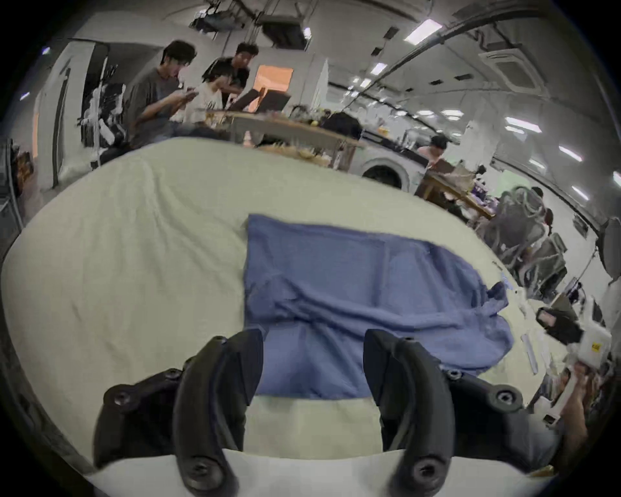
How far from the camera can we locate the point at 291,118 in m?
1.113

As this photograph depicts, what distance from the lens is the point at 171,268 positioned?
18.9cm

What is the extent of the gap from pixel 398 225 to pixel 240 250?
45.7 centimetres

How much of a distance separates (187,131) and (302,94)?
5092mm

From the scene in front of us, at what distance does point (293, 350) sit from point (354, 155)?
1291mm

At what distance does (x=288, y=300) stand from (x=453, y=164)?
6.428 ft

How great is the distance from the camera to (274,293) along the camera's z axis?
0.210 metres

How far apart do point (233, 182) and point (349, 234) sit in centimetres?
31.5

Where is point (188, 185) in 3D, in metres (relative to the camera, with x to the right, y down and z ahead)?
(-0.287, -0.149, 0.354)

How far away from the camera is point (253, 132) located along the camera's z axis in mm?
1026

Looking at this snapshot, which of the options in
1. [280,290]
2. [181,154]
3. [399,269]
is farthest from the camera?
[181,154]

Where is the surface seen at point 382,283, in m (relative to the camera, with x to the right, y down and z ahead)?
(0.111, 0.054, 0.271)

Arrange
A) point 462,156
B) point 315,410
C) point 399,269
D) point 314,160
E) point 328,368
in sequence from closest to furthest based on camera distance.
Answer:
point 315,410 < point 328,368 < point 399,269 < point 314,160 < point 462,156

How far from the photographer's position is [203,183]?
37.9cm

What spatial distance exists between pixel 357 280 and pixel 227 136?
1.385 m

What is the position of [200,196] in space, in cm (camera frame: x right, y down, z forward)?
(-23.2, -10.9, 33.1)

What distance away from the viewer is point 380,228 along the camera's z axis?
1.481 feet

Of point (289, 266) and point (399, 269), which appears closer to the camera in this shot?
point (289, 266)

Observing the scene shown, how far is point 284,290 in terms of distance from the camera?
0.716 feet

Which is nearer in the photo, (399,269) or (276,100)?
(399,269)

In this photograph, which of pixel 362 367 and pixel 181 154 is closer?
pixel 362 367

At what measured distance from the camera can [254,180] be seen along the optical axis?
46.8 cm

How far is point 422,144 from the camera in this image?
6.157 feet
